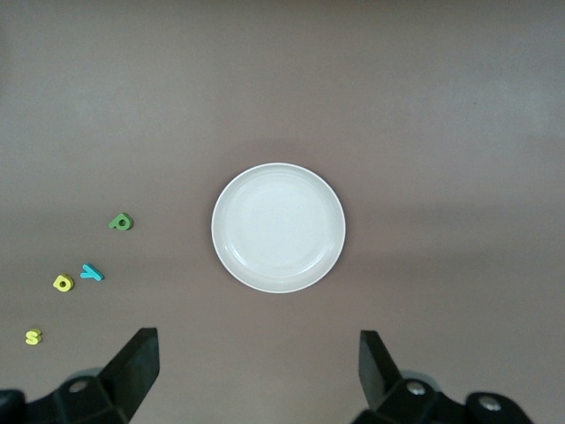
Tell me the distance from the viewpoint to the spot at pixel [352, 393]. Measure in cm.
It's 58.1 centimeters away.
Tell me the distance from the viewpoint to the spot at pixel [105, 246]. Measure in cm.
It's 54.2 centimeters away.
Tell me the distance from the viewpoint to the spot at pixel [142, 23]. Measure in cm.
It's 48.0 centimeters away.
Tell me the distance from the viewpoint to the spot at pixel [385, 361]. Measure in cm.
It's 12.0 centimeters away.
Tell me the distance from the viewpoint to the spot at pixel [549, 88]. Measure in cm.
It's 48.7 centimeters away.
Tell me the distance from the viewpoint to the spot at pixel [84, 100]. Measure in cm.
It's 50.1 centimeters away.
